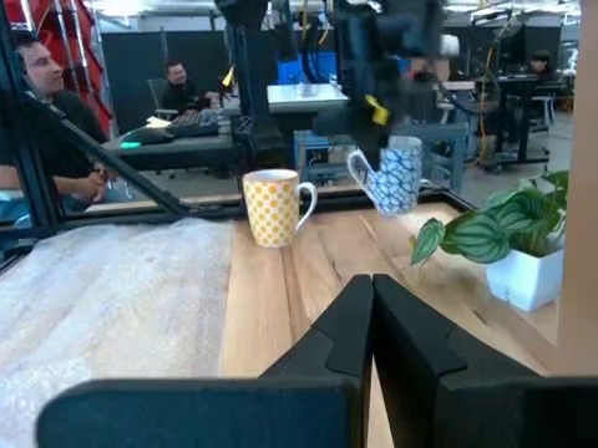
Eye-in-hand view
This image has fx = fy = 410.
Quick one: depth of the seated person at pixel (55, 151)?
1. 1.355 metres
2. 0.763 metres
3. 0.430 metres
2
Quick one: depth of the point at (571, 315)?
1. 0.111 metres
2. 0.769 metres
3. 0.404 metres
4. 0.212 metres
4
Quick one: depth of the point at (267, 401)?
1. 0.056 metres
2. 0.034 metres
3. 0.151 metres
4. 0.092 metres
2
Quick one: depth of the point at (28, 269)?
1. 0.170 metres
2. 0.253 metres
3. 0.559 metres
4. 0.376 metres
3
Quick one: depth of the point at (552, 153)?
1. 3.407 metres
2. 7.358 metres
1
Quick one: depth of the point at (137, 30)?
1. 2.950 metres
2. 5.507 metres
1
